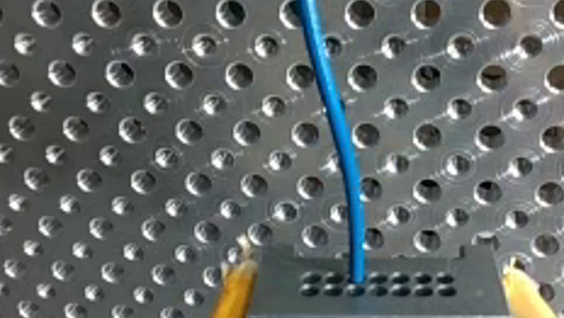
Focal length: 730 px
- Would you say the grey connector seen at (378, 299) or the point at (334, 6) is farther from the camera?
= point at (334, 6)
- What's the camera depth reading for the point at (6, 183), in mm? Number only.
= 281
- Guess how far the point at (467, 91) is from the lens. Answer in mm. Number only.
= 223
